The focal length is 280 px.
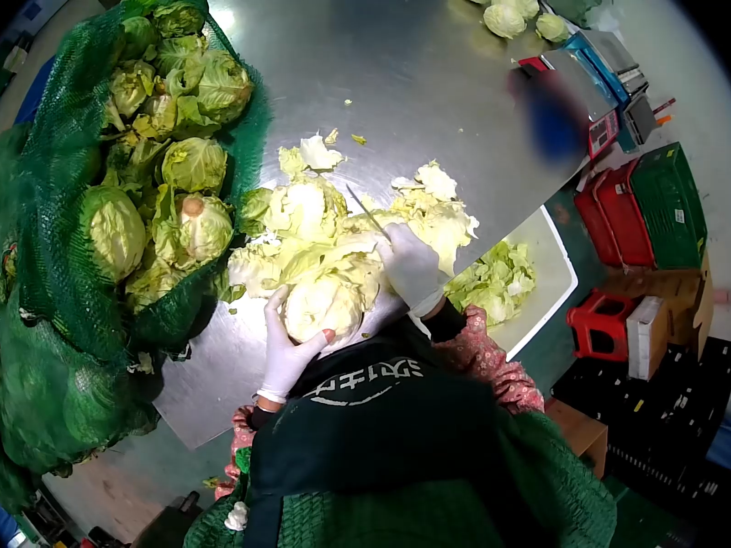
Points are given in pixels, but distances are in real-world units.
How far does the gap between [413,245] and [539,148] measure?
45.7 cm

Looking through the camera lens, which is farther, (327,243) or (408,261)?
(327,243)

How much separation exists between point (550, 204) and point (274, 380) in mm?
1722

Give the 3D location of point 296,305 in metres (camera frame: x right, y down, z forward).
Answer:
(-0.093, 0.043, 0.369)

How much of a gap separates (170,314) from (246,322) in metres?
0.15

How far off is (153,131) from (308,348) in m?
0.44

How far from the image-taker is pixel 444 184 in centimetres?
48.4

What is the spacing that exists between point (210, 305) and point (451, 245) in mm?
454

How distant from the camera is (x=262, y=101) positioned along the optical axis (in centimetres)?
42.4

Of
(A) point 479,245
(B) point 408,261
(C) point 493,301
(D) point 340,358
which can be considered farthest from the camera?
(C) point 493,301

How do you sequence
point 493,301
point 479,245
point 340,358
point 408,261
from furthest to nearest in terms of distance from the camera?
1. point 493,301
2. point 479,245
3. point 340,358
4. point 408,261

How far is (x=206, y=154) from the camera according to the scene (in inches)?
14.48

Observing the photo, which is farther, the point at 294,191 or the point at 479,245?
the point at 479,245

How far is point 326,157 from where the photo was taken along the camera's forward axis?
470 millimetres

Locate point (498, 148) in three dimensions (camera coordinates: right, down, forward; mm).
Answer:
(291, -273, 514)

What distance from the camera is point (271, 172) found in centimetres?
46.9

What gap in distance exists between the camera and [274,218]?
1.393 feet

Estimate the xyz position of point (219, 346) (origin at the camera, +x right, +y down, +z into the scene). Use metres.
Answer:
(-0.275, 0.135, 0.464)

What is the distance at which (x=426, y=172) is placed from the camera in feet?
1.61

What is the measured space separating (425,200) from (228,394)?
1.680 ft

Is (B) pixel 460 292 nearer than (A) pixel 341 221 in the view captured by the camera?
No

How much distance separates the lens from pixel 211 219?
366 mm

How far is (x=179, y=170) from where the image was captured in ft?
1.15
